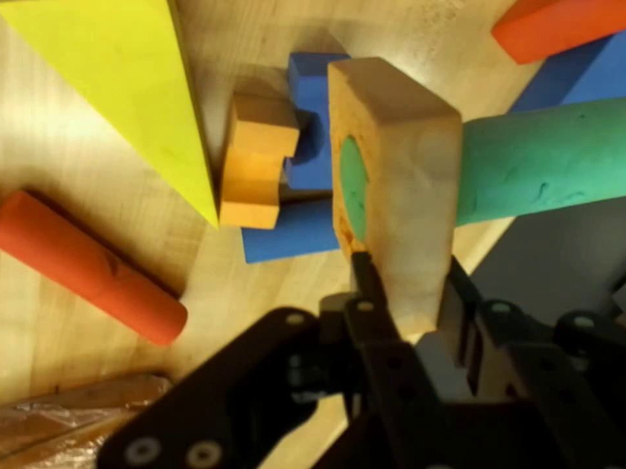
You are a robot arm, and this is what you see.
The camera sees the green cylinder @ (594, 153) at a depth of 159mm.
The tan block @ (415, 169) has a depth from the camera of 133mm.
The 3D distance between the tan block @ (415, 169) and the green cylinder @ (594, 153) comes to 71mm.
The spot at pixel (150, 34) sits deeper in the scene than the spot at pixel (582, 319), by 114mm.
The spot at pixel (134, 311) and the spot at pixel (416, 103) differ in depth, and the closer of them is the spot at pixel (416, 103).
